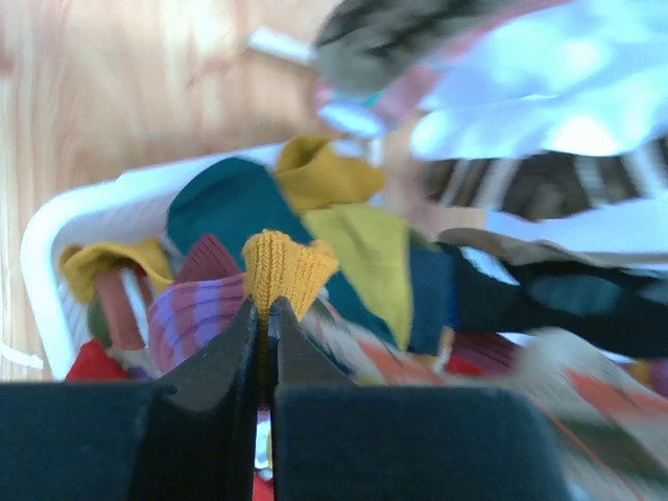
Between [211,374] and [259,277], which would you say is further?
[259,277]

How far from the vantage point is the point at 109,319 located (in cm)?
26.0

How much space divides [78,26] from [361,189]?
0.818 feet

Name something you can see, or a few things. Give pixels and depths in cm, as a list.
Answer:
- basket [51, 223]: 22.3 cm
- mustard-yellow sock [287, 266]: 14.0 cm

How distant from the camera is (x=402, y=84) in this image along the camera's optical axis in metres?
0.346

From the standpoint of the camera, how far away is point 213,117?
15.54 inches

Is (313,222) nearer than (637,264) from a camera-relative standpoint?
Yes

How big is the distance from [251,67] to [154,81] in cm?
9.6

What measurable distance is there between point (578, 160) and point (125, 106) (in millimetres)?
360

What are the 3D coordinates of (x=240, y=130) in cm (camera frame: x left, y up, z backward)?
(8.8, 11.2, -41.3)

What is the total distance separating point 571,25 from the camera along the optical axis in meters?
0.318

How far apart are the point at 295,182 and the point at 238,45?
0.191 metres

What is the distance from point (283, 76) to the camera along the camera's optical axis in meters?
0.440

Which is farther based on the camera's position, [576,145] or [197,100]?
[197,100]

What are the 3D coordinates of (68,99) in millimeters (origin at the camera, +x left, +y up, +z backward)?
(201, 115, -318)

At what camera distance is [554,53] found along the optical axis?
33.7 cm

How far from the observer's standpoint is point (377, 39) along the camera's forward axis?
0.960 ft

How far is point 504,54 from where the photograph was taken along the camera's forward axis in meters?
0.346
